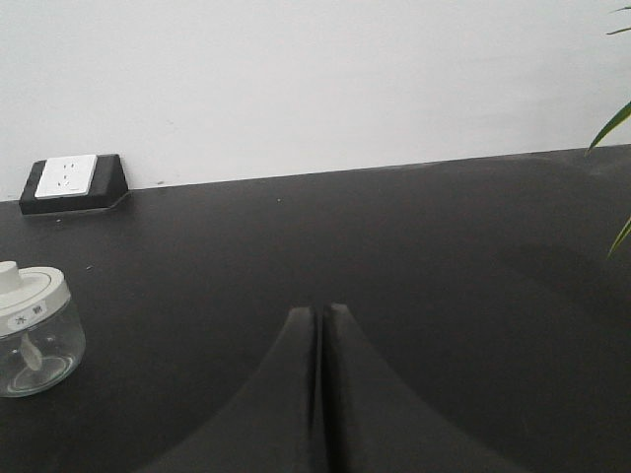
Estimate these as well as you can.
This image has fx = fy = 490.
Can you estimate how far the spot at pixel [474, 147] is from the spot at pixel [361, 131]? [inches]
8.2 inches
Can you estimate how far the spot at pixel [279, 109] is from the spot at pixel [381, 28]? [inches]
8.4 inches
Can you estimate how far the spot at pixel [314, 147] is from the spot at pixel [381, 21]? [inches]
9.2 inches
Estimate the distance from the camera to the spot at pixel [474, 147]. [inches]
34.8 inches
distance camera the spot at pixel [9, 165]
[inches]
34.6 inches
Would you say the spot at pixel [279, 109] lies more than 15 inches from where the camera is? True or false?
True
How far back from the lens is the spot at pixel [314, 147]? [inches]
34.5 inches
